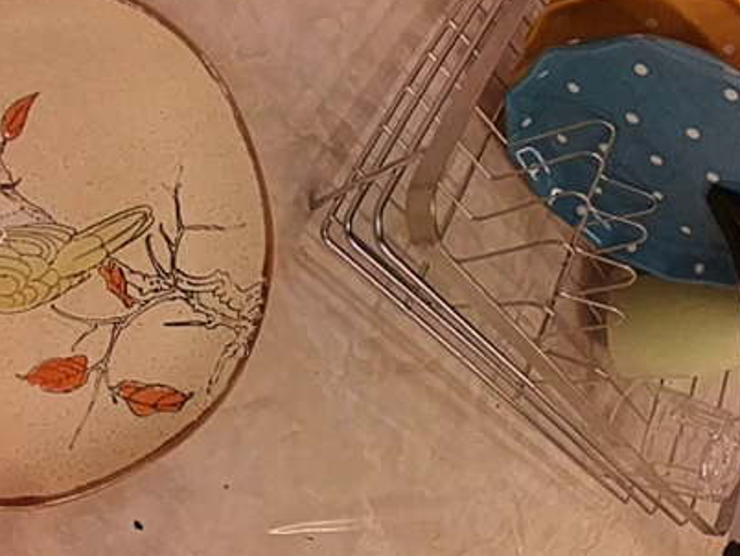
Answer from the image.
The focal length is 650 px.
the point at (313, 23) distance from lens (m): 0.327
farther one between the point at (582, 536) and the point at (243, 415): point at (582, 536)
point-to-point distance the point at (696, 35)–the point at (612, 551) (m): 0.432
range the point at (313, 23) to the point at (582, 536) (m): 0.430
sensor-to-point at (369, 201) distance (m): 0.348
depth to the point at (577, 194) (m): 0.402
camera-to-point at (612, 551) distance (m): 0.514
